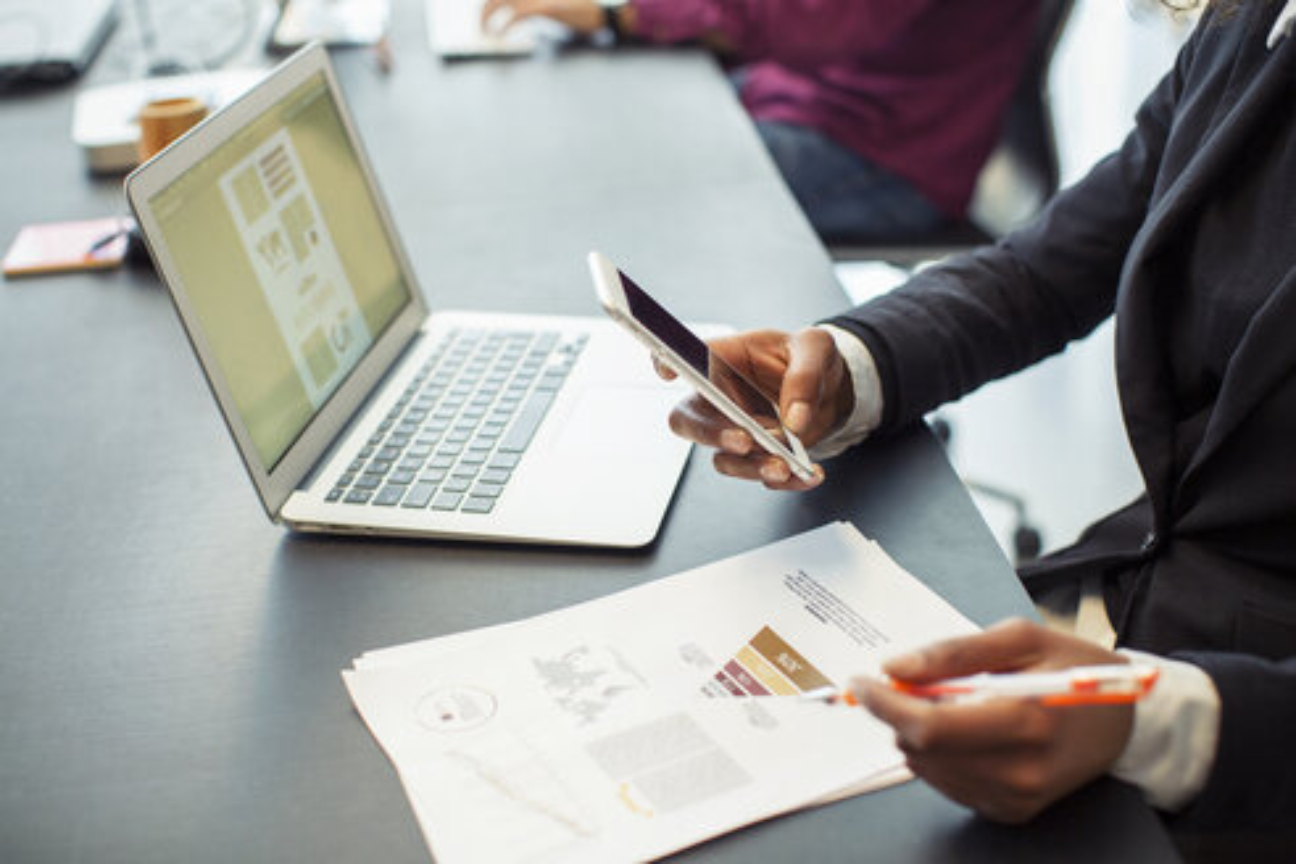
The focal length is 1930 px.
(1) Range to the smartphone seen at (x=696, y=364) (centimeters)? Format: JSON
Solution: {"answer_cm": 93.7}
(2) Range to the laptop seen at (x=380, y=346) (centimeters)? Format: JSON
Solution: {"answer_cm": 109.1}
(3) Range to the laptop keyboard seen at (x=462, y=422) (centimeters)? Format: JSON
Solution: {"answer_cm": 103.6}
